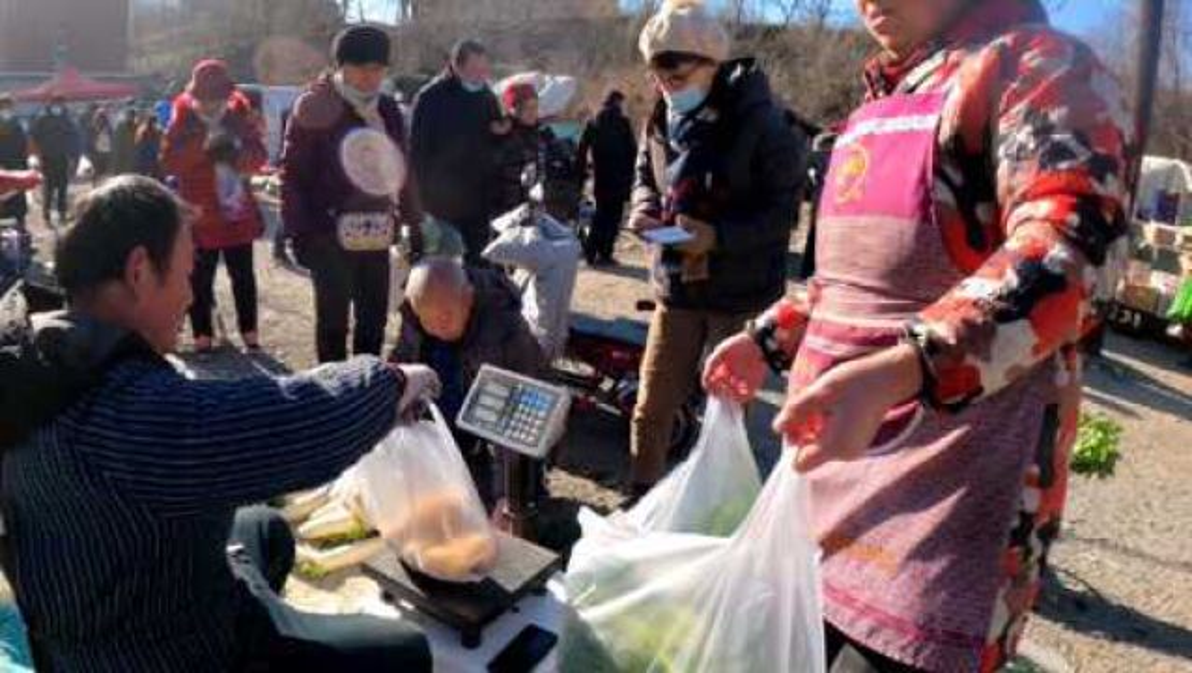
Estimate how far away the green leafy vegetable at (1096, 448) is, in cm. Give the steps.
Edges: (1104, 413), (1091, 477)
True size ≈ 24.4 cm
Size in the image = √((1104 - 1091)² + (477 - 413)²) = 65 px
Focal length ≈ 990 px
Distance from the camera = focal length · true size / size in the image = 990 · 24.4 / 65 = 371.6 cm
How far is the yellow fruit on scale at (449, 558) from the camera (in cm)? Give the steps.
Edges: (402, 559), (497, 547)
True size ≈ 21.3 cm
Size in the image = √((497 - 402)² + (559 - 547)²) = 96 px
Distance from the camera = focal length · true size / size in the image = 990 · 21.3 / 96 = 219.7 cm
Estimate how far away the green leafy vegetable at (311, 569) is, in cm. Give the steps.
Edges: (296, 563), (329, 574)
True size ≈ 11.1 cm
Size in the image = √((329 - 296)² + (574 - 563)²) = 35 px
Distance from the camera = focal length · true size / size in the image = 990 · 11.1 / 35 = 314.0 cm
